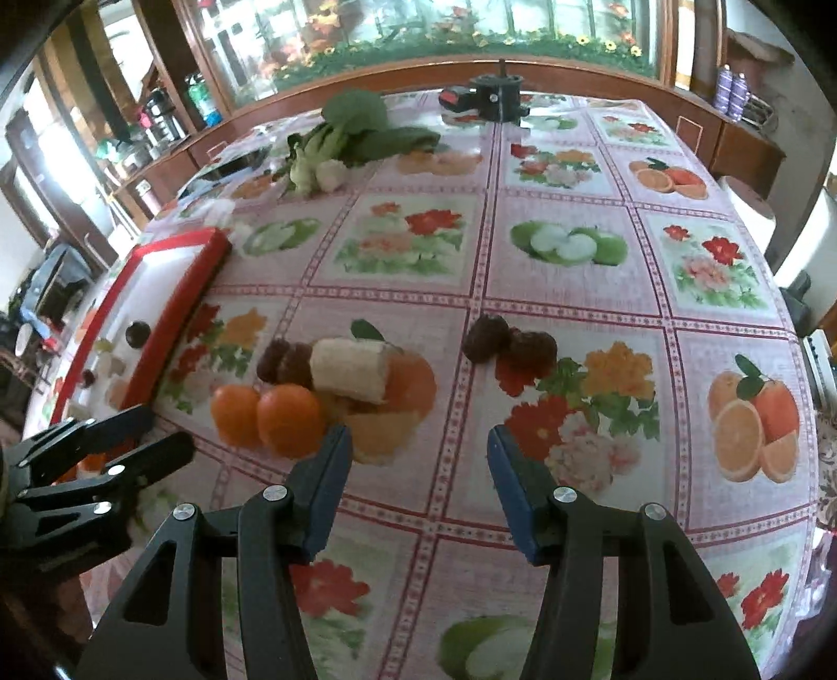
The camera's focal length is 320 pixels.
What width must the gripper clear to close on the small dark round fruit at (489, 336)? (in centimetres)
Around 1.9 centimetres, I'd say.
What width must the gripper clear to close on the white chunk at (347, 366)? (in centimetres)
Around 2.8 centimetres, I'd say.
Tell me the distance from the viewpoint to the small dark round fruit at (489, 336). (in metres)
Roughly 0.154 metres from the viewpoint.
